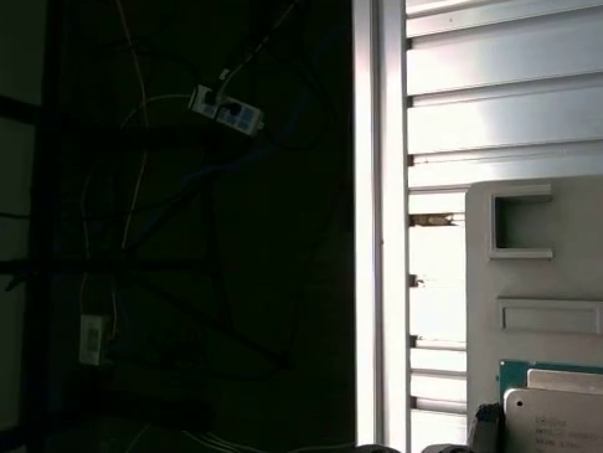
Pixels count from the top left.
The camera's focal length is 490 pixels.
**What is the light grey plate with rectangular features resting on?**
The slatted metal surface

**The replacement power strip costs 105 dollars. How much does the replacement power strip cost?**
The replacement power strip costs 105 dollars.

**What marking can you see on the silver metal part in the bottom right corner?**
It has lines of small printed text and a small dark dot near its corner.

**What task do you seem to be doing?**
You seem to be handling a computer processor at a grey fixture.

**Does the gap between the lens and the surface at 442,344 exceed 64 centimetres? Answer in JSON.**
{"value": false}

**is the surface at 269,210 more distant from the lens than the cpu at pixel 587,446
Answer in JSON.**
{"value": true}

